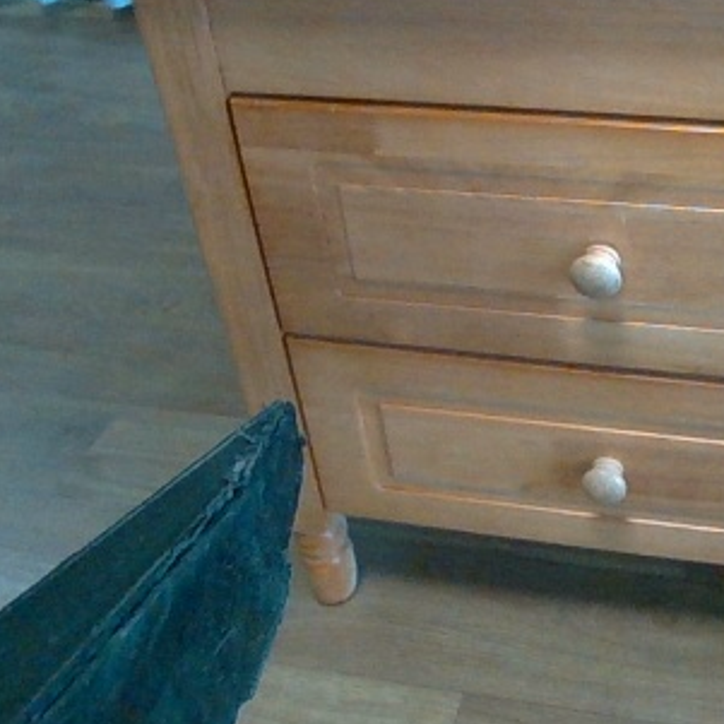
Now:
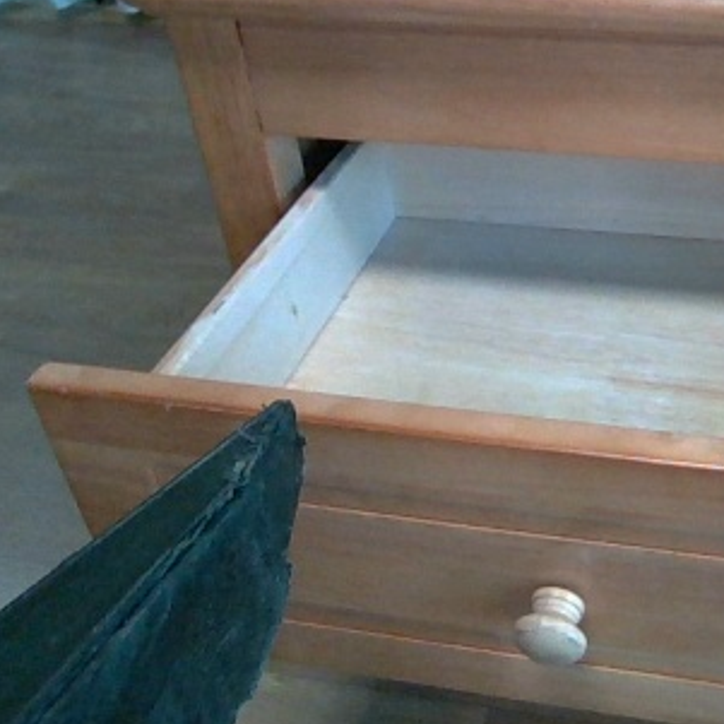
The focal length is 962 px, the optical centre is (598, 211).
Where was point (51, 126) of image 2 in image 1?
[34, 118]
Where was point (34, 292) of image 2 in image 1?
[12, 280]
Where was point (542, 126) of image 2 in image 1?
[511, 79]
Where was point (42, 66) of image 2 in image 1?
[27, 59]
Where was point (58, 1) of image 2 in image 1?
out of view
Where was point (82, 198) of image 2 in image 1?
[64, 188]
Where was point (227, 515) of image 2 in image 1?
on the gripper
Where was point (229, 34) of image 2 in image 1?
out of view
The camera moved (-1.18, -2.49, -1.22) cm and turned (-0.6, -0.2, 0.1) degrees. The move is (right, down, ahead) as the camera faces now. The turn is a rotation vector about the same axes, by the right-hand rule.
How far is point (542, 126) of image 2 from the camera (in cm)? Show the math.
Same point in image 1: (511, 79)
Lens distortion: small
Corrected for the turn = (511, 79) rotated by (0.6, 0.2, -0.1) degrees = (514, 69)
Shift in y = 69 − 126 = -57 px
Pixels from centre = 69 − 211 = -142 px
Depth = (focal length × move down − pixels from centre × move ahead) ÷ shift = (962 × (-2.49) − (-142) × (-1.22)) ÷ (-57) = (-2395.38 − 173.24) ÷ (-57) = -2568.62 ÷ (-57) = 45.1 cm
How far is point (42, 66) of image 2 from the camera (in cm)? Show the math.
Same point in image 1: (27, 59)
Lens distortion: small
Corrected for the turn = (27, 59) rotated by (0.6, 0.2, -0.1) degrees = (30, 50)
Shift in y = 50 − 66 = -16 px
Pixels from centre = 50 − 211 = -161 px
Depth = (focal length × move down − pixels from centre × move ahead) ÷ shift = (962 × (-2.49) − (-161) × (-1.22)) ÷ (-16) = (-2395.38 − 196.42) ÷ (-16) = -2591.8 ÷ (-16) = 162.0 cm
